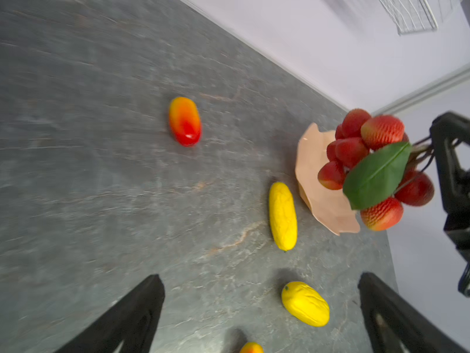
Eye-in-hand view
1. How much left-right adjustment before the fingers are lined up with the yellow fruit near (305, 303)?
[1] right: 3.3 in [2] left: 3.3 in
1
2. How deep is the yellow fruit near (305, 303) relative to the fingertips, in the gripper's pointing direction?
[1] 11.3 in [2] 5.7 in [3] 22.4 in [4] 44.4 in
2
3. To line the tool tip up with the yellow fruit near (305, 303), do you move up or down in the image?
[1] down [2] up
1
